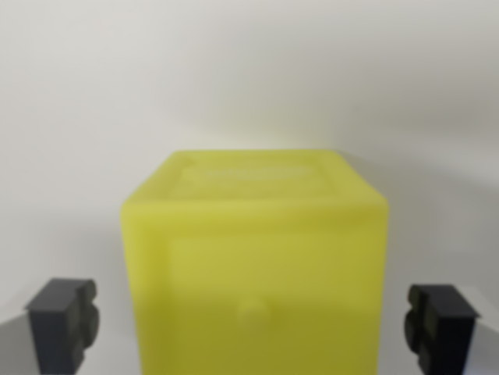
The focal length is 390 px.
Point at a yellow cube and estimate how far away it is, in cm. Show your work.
Position in the image: (255, 248)
Edge pixels: (127, 262), (383, 262)
Size in the image = 383 - 127 = 256 px
Actual size: about 5.2 cm
Distance = focal length * actual size / size in the image = 390 * 5.2 / 256 = 7.9 cm
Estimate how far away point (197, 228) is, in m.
0.08
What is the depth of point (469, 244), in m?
0.14
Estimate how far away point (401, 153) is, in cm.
12.9
